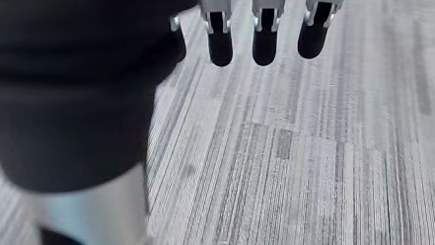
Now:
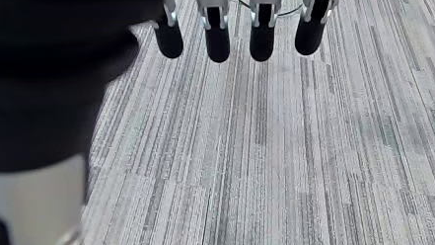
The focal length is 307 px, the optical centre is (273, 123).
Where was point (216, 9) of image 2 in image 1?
on the gripper
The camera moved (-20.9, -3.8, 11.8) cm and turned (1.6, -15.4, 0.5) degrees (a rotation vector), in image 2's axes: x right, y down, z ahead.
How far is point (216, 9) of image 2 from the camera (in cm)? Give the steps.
Same point in image 1: it moves with the camera, so can't triangulate
Estimated depth ≈ 13.6 cm
